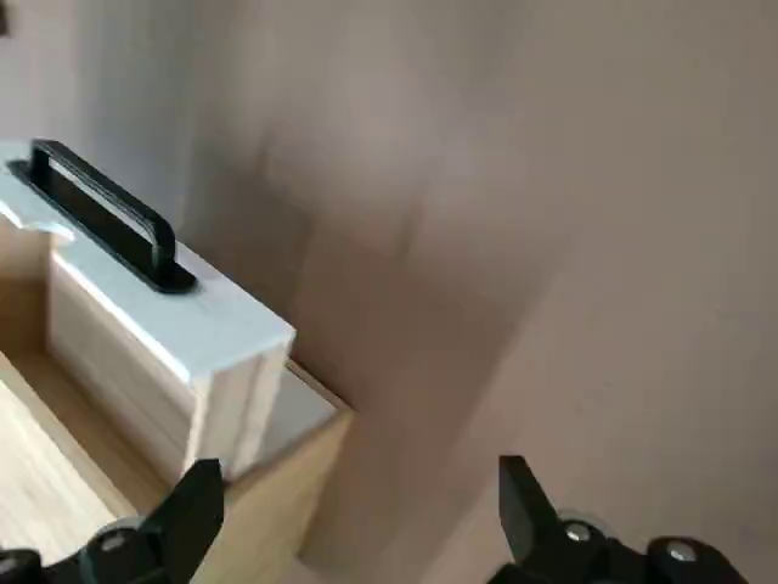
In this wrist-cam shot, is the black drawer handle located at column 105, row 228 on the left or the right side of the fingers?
Left

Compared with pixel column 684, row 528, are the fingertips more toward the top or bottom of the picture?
Top

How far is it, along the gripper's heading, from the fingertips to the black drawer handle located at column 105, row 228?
About 17.2 cm

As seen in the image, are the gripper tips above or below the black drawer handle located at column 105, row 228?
Below

